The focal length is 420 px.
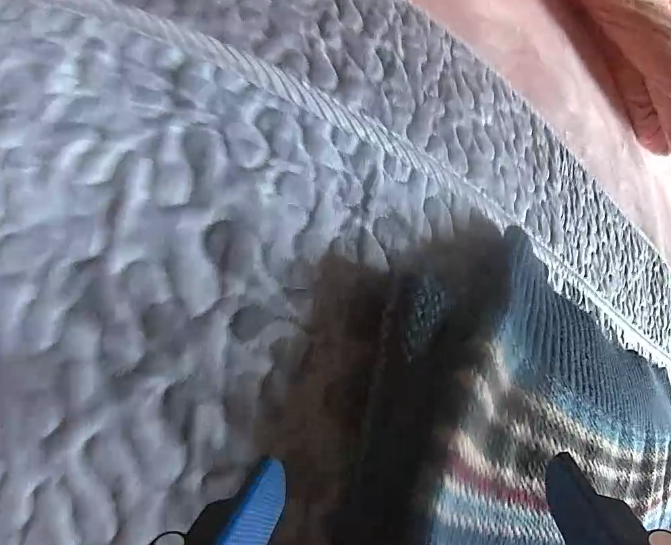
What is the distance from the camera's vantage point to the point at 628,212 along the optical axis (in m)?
0.41

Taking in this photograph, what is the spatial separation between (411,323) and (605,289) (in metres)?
0.25

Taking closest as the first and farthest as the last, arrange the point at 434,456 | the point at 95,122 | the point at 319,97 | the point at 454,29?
the point at 95,122
the point at 434,456
the point at 319,97
the point at 454,29

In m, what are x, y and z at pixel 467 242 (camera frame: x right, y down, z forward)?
(0.072, -0.018, 0.221)

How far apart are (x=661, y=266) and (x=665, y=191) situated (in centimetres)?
24.4

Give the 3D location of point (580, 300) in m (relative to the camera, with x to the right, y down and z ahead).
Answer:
(0.192, 0.017, 0.283)

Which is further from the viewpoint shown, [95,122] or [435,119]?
[435,119]

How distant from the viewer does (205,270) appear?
14.4cm

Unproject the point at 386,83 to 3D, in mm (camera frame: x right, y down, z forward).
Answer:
(24, -109, 218)

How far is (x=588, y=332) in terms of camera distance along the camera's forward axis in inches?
10.41

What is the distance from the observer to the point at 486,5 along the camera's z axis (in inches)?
13.24

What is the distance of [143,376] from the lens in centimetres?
12.4

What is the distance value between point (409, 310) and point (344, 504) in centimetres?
8.9

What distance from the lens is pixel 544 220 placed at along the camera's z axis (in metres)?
0.28

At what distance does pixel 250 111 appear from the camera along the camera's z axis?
169 mm

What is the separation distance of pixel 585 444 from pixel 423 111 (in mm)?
245

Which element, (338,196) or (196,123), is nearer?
(196,123)

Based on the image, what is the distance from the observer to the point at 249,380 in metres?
0.14

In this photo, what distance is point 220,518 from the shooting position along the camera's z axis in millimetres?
75

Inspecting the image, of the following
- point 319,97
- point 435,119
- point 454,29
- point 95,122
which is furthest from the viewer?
point 454,29

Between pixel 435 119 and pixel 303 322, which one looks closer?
pixel 303 322

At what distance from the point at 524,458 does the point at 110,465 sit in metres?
0.20

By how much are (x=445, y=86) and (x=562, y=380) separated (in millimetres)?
208
